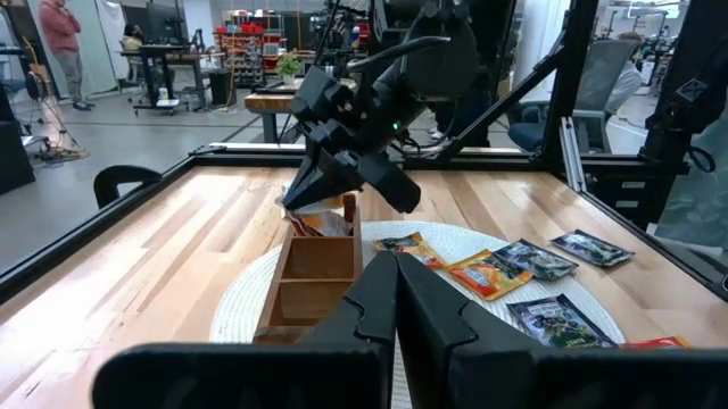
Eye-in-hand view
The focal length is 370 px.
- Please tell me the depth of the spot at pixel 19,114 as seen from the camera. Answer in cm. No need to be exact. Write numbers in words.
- Three hundred twenty-one centimetres
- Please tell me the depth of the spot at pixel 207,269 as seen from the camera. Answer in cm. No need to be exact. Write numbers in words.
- Forty-one centimetres
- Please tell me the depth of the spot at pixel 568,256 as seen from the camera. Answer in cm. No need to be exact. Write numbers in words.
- Forty-four centimetres
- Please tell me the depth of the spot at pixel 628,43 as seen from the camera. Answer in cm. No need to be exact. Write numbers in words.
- One hundred forty-five centimetres
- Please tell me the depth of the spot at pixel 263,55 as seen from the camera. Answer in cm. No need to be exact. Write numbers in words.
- Three hundred sixty-one centimetres
